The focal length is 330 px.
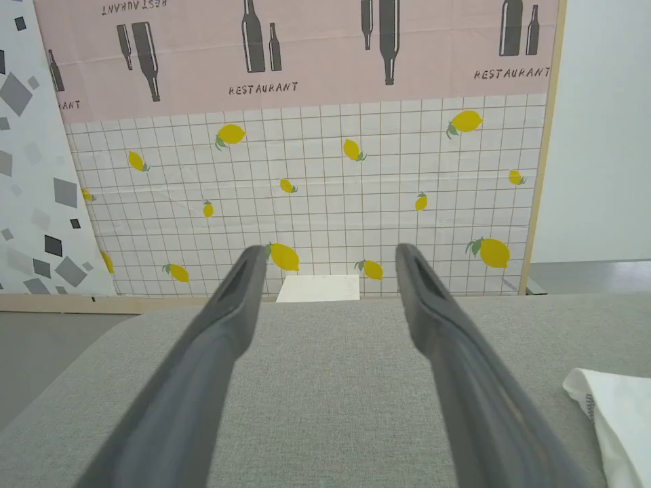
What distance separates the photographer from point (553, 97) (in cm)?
79.7

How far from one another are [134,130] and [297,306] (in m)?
0.760

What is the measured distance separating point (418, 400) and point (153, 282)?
1018 millimetres

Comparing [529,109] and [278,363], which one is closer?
[278,363]

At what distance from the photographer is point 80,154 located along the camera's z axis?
0.926 meters

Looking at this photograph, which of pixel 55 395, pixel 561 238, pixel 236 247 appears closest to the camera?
pixel 55 395

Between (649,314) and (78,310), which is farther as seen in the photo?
(78,310)

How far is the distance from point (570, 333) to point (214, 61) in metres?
0.900

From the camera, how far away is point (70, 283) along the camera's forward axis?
1103 mm

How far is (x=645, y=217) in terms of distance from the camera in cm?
107.2

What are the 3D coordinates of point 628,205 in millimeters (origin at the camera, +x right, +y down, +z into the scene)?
(974, -125, 1061)

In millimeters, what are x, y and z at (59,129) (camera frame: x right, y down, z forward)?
(-760, -326, 898)

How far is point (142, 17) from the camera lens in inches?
30.65

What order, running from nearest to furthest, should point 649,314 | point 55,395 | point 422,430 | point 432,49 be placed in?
point 422,430 → point 55,395 → point 649,314 → point 432,49

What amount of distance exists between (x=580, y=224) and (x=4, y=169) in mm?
1835

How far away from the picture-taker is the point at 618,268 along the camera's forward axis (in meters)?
1.151

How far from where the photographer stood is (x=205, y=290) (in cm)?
107.6

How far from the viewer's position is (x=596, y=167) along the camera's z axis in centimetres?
102.3

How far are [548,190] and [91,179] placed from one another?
1.406 meters

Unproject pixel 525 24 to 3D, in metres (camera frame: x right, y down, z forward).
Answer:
(0.460, -0.506, 0.743)

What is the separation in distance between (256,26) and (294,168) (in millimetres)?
354

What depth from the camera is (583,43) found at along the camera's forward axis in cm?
89.7
